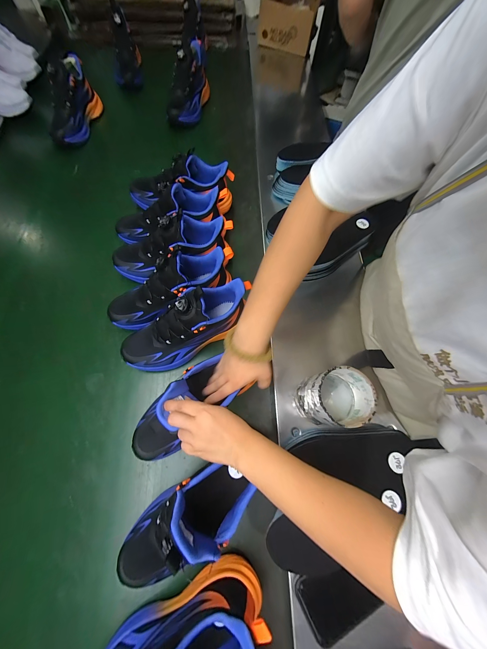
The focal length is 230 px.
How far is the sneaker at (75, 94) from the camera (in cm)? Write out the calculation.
Opposite edges: (71, 52), (75, 147)
Physical size parallel to the image plane ≈ 27.1 cm
Size in the image = √((75 - 71)² + (147 - 52)²) = 95 px
Distance from the camera = focal length × physical size / size in the image = 230 × 27.1 / 95 = 65.6 cm
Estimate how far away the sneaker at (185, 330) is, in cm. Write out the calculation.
Opposite edges: (126, 363), (250, 283)
Physical size parallel to the image plane ≈ 28.0 cm
Size in the image = √((250 - 126)² + (363 - 283)²) = 148 px
Distance from the camera = focal length × physical size / size in the image = 230 × 28.0 / 148 = 43.5 cm
